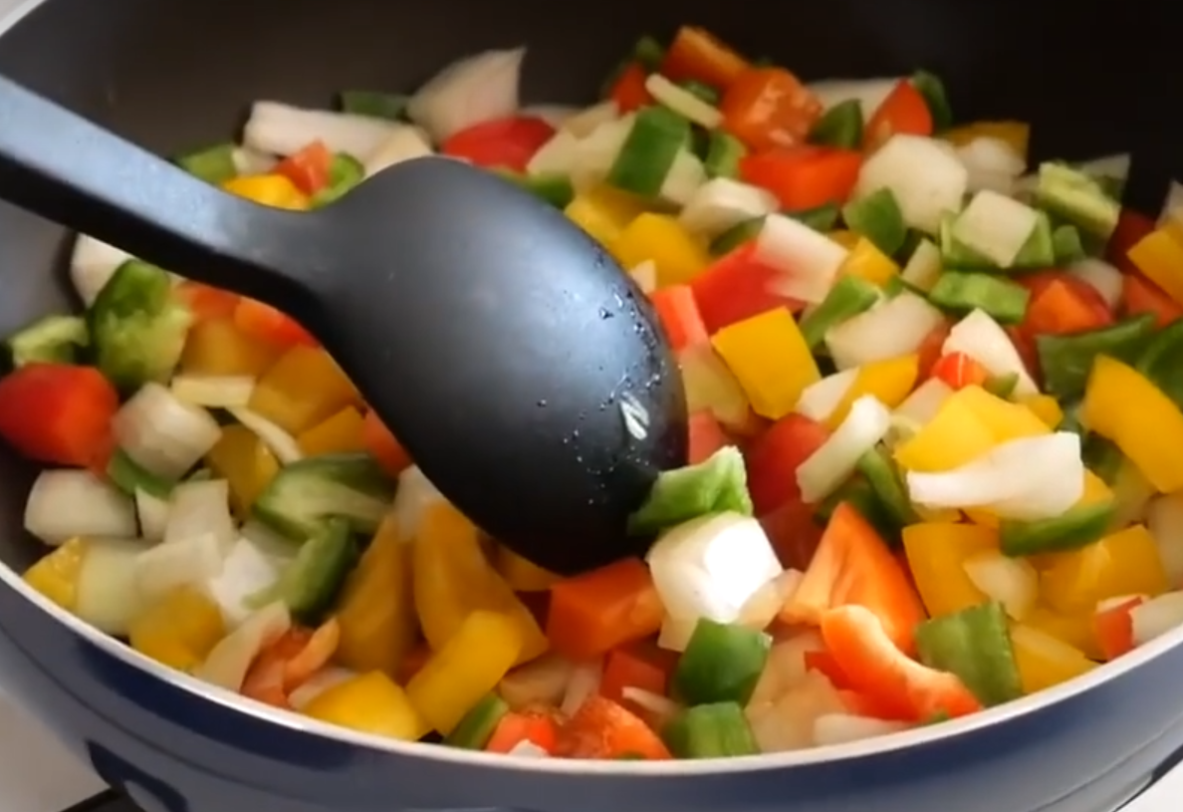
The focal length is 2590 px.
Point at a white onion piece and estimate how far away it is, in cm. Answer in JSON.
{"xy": [1009, 478], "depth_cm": 43.2}
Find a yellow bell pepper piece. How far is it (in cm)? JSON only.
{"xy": [461, 581], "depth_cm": 43.4}
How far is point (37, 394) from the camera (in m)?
0.457
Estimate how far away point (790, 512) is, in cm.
45.1
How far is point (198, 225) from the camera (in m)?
0.386
